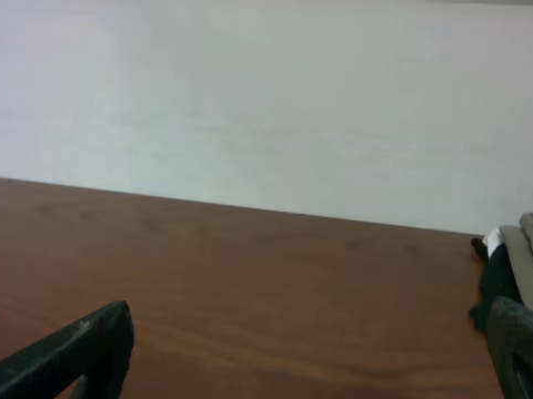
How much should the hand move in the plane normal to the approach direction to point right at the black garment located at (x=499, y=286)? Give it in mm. 238 mm right; 214 mm down
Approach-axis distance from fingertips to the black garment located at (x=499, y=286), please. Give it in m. 0.290 m
